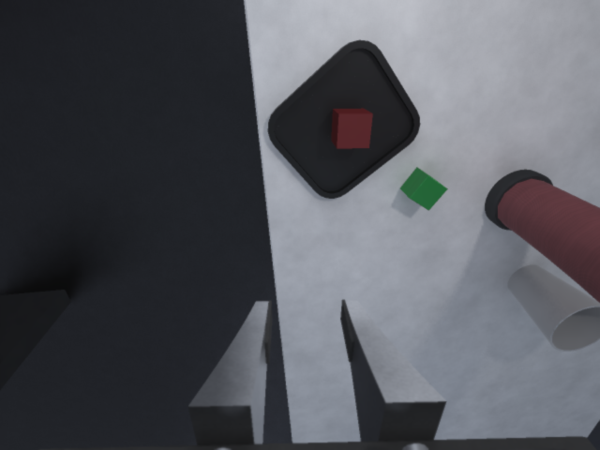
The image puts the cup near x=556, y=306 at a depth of 45.2cm.
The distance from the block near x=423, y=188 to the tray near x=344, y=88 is 16.1cm.
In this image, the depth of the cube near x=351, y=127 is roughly 35.8cm.
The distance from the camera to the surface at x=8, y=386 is 165.2cm.
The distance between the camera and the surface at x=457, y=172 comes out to 44.0cm.
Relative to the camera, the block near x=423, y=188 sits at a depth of 40.7cm.
